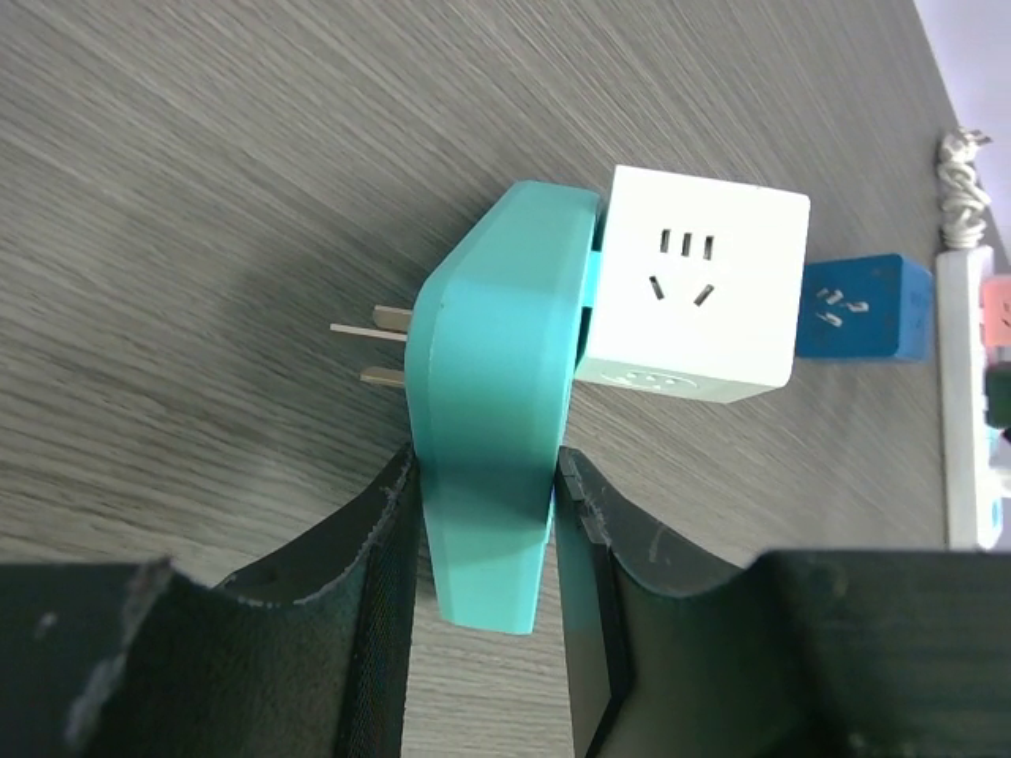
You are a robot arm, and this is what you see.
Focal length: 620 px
In a selfie-style mirrored version of this photo, is the white cube plug on the right side?
A) no
B) yes
A
A tray lid slides in from the camera's right side. Which is hidden last: the teal socket block at pixel (493, 338) or the white cube plug?
A) the teal socket block
B) the white cube plug
A
Seen from the camera, does reaching the blue cube at pixel (864, 307) from its left put the hand between the teal socket block at pixel (493, 338) and the blue cube at pixel (864, 307)?
A) no
B) yes
B
Panning which way, left or right, would be a mistake if you want the blue cube at pixel (864, 307) centred in the shot?
A) right
B) left
B
If the lens is focused on the white cube plug, should I tell the photographer to turn the focus nearer or farther to sharpen the blue cube at pixel (864, 307)?
A) farther
B) nearer
A
